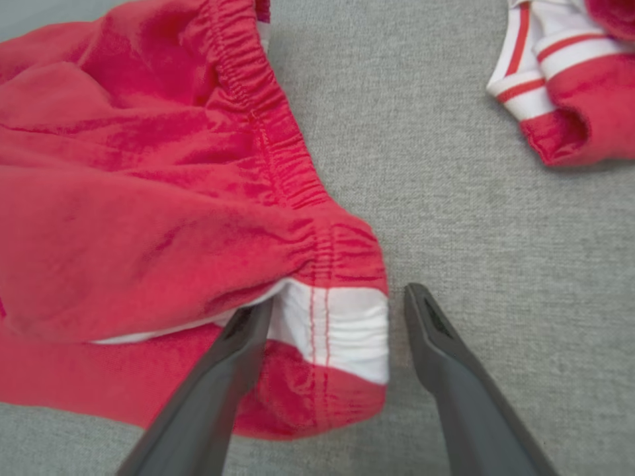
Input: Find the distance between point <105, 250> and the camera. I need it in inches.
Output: ~3.7 in
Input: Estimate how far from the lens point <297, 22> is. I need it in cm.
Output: ~17.1 cm
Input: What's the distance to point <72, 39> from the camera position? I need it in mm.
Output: ~185 mm
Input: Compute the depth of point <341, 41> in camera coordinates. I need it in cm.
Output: ~15.3 cm
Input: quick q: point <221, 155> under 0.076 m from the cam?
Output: no
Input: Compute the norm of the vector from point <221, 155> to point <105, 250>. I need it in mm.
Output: ~56 mm
